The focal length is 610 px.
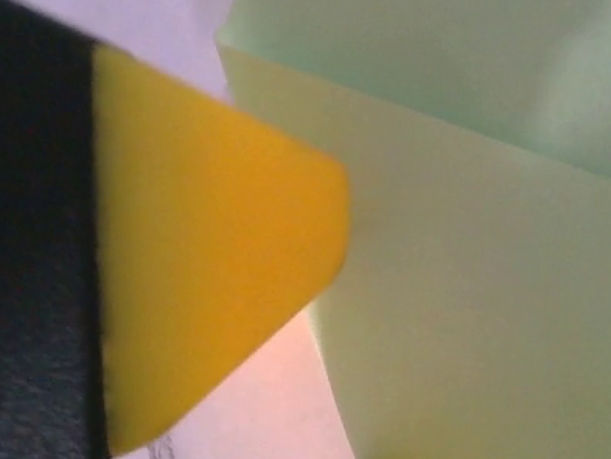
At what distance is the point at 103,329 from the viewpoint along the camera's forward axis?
0.05 metres

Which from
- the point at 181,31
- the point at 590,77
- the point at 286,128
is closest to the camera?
the point at 590,77

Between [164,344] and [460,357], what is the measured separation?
0.143ft

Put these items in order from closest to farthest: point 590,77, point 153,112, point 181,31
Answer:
point 153,112, point 590,77, point 181,31

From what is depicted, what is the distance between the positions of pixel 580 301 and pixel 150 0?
10.7 cm

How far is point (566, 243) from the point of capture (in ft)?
0.24

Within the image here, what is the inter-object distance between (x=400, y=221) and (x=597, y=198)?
0.03 m

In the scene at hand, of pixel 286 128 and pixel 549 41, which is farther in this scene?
pixel 286 128

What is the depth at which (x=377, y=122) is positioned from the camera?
9.3cm

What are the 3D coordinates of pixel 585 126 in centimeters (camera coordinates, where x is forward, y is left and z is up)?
(7.4, -3.5, 1.3)

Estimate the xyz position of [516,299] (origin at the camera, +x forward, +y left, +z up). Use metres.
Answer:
(0.077, -0.027, -0.009)

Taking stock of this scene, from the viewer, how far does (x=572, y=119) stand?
7.5 cm

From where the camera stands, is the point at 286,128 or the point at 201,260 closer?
the point at 201,260

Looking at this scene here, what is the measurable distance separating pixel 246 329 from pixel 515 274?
0.04 meters

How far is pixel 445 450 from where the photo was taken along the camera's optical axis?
8.3cm

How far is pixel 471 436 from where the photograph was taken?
81 millimetres

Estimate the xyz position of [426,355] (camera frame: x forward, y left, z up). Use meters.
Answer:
(0.085, -0.017, -0.018)

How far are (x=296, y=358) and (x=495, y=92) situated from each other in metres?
0.05

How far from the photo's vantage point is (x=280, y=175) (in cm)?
6.7

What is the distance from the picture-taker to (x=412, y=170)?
0.287 ft

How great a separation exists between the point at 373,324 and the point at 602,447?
3.5 centimetres

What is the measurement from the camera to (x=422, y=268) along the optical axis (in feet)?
0.28
